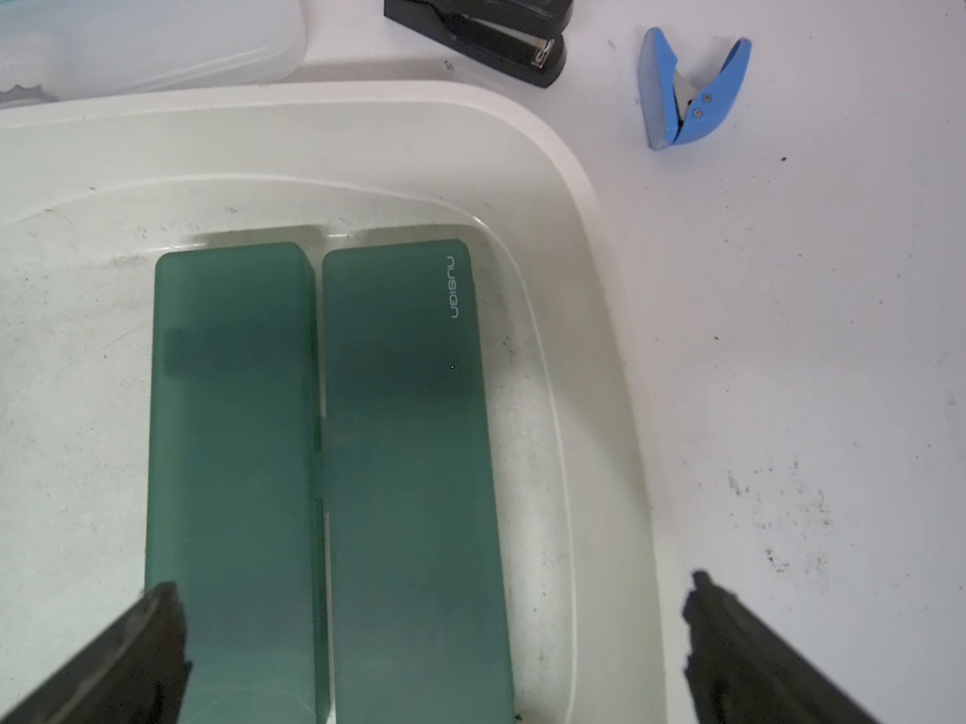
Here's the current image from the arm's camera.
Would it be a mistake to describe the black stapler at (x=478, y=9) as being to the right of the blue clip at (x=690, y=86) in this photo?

yes

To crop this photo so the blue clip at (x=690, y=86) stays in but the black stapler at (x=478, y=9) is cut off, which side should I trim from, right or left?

left

